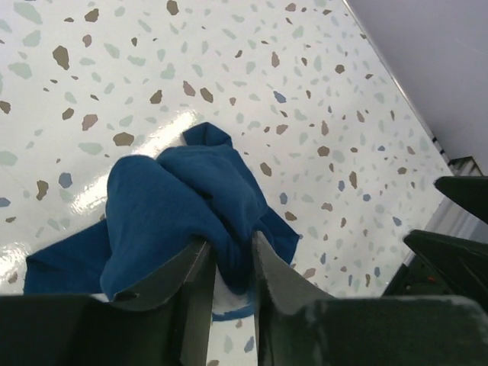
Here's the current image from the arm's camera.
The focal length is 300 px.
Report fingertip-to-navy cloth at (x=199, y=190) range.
roughly 29 mm
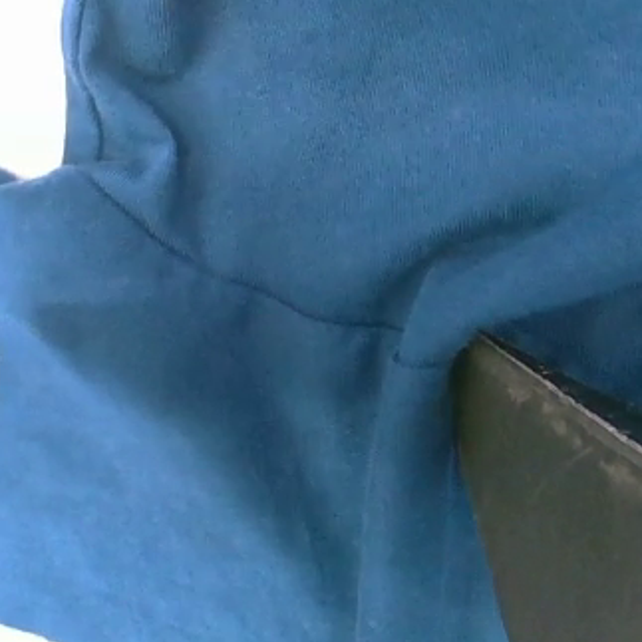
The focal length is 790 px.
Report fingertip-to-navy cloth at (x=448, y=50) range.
roughly 67 mm
